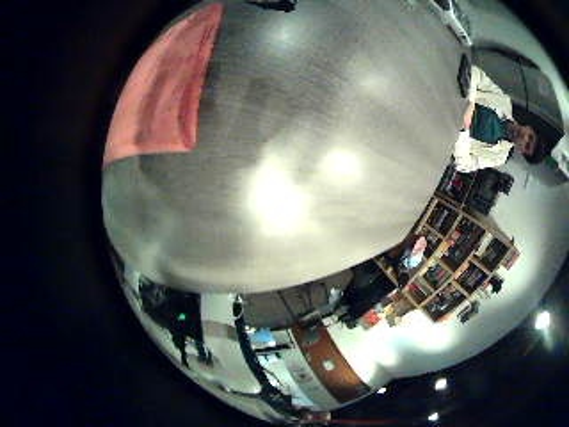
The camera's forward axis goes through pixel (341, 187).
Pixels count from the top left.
The nearer to the camera, of pixel (317, 289) and pixel (223, 187), is pixel (223, 187).
The distance from pixel (317, 289) to pixel (232, 153) is 249.5 cm.
Of pixel (310, 164) and pixel (440, 269), nearest the camera position is pixel (310, 164).
From where the picture was taken, pixel (352, 82) is about 12.0 cm away.
